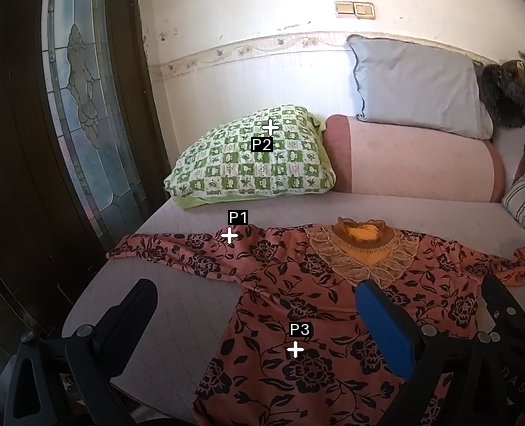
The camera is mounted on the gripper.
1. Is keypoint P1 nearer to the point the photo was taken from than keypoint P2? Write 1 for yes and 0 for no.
1
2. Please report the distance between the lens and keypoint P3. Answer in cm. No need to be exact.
Approximately 30 centimetres
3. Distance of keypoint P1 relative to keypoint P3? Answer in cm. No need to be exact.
Approximately 32 centimetres
